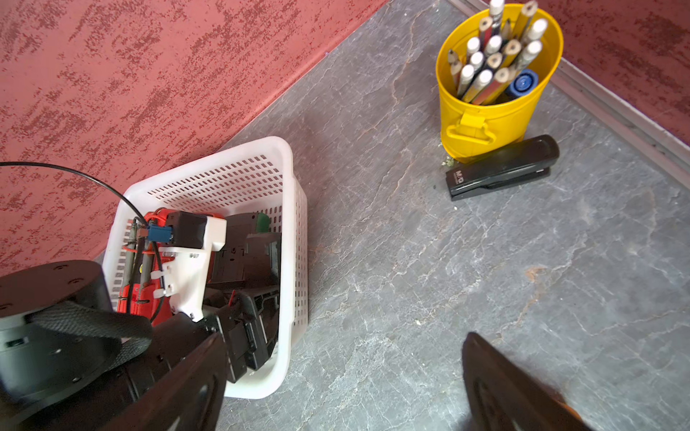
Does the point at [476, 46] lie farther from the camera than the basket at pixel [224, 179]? No.
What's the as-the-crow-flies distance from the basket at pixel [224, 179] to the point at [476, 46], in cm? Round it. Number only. 35
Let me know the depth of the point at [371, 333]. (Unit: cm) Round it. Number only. 30
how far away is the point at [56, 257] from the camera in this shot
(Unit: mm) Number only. 584
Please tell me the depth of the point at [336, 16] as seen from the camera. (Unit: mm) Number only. 438
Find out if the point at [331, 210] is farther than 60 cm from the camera No.
